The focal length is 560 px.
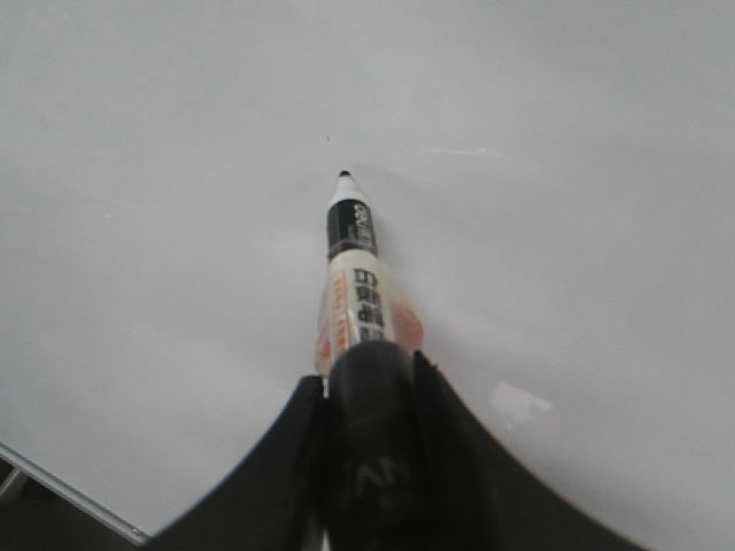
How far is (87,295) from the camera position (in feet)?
1.077

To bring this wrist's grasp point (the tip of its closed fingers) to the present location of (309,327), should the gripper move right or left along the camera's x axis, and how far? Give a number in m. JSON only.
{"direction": "left", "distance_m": 0.028}

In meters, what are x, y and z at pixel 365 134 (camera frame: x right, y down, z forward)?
(0.001, -0.049, 0.217)

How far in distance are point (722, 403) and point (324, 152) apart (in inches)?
6.56

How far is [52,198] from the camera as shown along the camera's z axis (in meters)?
0.308

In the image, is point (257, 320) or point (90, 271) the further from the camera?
point (90, 271)

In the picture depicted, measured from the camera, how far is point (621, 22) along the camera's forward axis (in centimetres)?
17.2

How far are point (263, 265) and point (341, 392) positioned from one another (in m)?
0.160

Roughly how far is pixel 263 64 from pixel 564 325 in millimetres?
153

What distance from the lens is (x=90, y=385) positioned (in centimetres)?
36.4

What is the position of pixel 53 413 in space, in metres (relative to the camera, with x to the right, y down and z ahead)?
(-0.218, 0.106, 0.400)

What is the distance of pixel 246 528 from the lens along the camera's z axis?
0.213 ft

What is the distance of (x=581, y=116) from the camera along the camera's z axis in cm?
18.5

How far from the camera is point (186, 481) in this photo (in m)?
0.357

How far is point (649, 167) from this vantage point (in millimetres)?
180

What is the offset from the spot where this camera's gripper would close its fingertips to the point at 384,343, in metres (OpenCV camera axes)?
(0.002, -0.013, 0.014)

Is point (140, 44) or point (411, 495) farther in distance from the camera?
point (140, 44)

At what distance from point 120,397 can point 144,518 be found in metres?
0.107

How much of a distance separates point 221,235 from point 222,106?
0.059 m

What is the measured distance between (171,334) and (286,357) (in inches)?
2.92

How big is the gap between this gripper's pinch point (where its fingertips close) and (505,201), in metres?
0.112

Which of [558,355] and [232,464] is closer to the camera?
[558,355]

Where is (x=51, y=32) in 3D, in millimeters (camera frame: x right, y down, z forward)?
(-143, -105, 261)

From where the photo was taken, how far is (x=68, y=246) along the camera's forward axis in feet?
1.044

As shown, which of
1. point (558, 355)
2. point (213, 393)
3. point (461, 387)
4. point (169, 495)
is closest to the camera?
point (558, 355)

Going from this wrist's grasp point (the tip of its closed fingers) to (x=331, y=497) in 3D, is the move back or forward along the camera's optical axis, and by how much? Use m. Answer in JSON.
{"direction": "back", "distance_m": 0.042}

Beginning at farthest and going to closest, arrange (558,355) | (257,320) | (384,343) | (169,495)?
1. (169,495)
2. (257,320)
3. (558,355)
4. (384,343)
